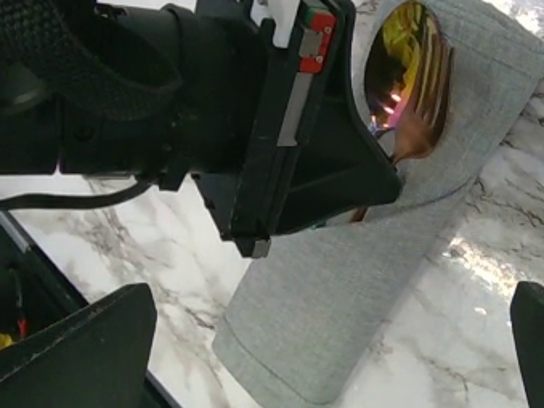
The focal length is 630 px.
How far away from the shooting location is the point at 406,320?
334mm

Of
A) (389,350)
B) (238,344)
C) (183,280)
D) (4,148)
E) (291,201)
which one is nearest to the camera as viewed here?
(4,148)

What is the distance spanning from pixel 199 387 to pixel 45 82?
334 millimetres

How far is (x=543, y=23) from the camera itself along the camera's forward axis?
281 millimetres

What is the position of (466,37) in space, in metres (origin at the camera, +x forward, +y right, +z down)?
(0.277, 0.088, -0.075)

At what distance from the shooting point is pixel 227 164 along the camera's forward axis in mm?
228

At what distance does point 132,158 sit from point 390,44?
0.146m

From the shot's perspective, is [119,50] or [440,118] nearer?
[119,50]

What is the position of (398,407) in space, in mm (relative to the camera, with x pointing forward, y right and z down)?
(339, 70, 112)

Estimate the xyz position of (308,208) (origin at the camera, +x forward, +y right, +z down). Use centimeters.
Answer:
(27.4, 1.6, 0.2)

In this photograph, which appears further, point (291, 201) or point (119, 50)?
point (291, 201)

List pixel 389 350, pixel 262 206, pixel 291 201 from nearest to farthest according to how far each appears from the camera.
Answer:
pixel 262 206 → pixel 291 201 → pixel 389 350

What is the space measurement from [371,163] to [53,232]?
14.70 inches

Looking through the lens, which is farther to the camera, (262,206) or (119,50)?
(262,206)

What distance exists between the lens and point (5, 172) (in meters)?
0.198

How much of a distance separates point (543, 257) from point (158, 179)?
18.0cm

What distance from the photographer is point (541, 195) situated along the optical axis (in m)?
0.283

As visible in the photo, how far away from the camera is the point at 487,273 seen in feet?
0.992

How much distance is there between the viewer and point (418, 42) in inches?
11.20

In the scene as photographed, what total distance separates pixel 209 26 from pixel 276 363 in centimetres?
21.1

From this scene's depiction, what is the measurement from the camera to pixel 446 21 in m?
0.284

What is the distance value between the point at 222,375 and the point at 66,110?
0.283 metres

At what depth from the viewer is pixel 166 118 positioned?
206mm
